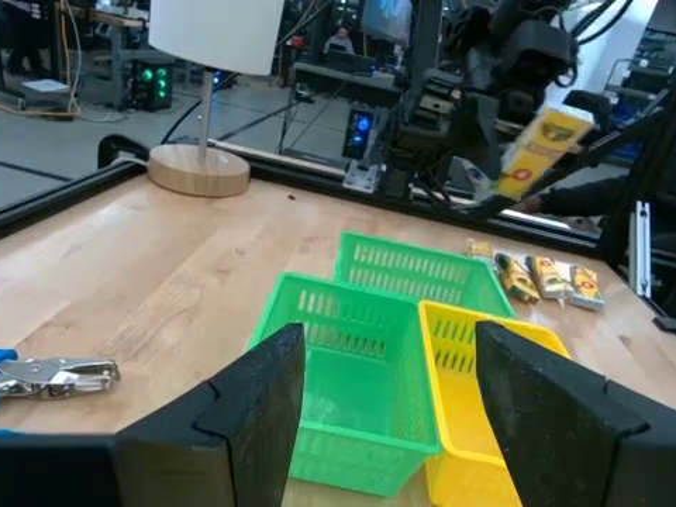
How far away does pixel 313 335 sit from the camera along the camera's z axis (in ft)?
1.236

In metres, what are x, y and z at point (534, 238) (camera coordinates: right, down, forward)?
(0.316, -0.024, 0.728)

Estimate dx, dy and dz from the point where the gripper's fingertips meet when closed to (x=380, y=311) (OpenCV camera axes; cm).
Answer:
(2.3, 2.7, 25.9)

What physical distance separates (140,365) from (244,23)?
1.404 ft

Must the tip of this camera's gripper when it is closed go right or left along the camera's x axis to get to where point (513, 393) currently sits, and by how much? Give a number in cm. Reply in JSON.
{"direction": "right", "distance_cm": 2.1}

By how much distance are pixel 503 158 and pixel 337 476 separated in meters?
0.289

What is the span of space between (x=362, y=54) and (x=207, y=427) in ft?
4.936

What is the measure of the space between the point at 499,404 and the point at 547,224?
0.751 metres

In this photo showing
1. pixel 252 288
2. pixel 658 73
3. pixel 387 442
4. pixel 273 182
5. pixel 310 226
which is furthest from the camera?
pixel 658 73

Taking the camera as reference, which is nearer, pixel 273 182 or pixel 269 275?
pixel 269 275

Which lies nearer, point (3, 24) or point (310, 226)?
point (310, 226)

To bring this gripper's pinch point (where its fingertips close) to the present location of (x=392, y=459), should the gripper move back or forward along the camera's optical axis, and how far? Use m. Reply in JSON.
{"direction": "forward", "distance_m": 0.128}

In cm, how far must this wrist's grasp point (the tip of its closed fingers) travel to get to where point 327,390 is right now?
24.1

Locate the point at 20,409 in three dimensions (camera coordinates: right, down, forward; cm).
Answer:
(-18.5, 9.1, 26.4)

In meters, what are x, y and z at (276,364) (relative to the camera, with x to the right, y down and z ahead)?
(-0.011, 0.020, 0.082)

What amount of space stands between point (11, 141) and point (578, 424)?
12.476 feet

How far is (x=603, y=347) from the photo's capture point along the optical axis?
0.470m

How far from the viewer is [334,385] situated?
0.343 meters

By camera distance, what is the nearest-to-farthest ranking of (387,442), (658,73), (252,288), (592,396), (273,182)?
(592,396), (387,442), (252,288), (273,182), (658,73)

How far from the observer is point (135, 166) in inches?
25.45

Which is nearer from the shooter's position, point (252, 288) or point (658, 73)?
point (252, 288)

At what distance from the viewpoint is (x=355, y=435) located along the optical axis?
0.230 m

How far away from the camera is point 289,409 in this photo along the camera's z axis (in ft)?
0.290

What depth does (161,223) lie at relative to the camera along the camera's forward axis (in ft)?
1.738

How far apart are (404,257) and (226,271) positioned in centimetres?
18.2

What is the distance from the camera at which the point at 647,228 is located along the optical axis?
67.1 centimetres

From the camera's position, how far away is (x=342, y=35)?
1437mm
